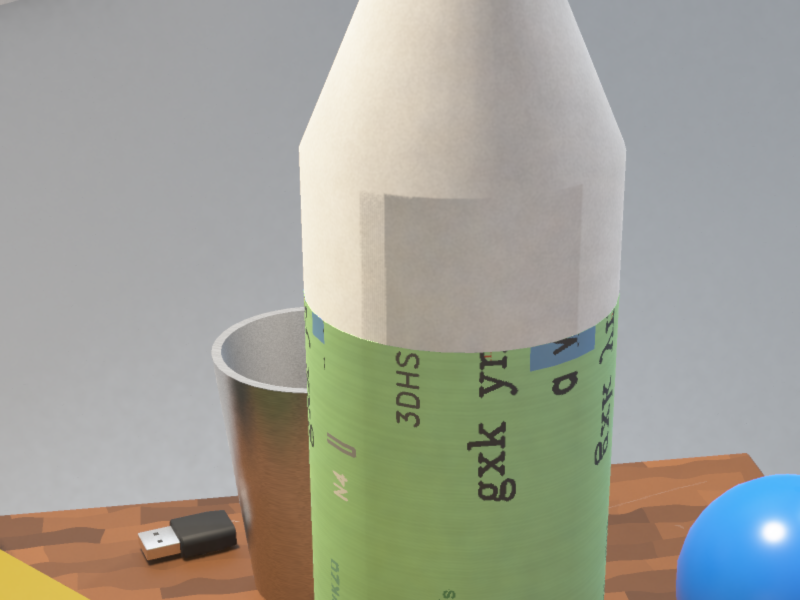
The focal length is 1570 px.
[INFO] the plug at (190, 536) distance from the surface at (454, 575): 19.6 cm
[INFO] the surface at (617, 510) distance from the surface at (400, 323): 25.2 cm
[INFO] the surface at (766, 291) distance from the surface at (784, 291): 2.7 cm
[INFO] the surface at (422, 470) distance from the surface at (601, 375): 4.8 cm
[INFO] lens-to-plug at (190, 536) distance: 54.3 cm
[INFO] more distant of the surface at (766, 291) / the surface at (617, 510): The surface at (766, 291)
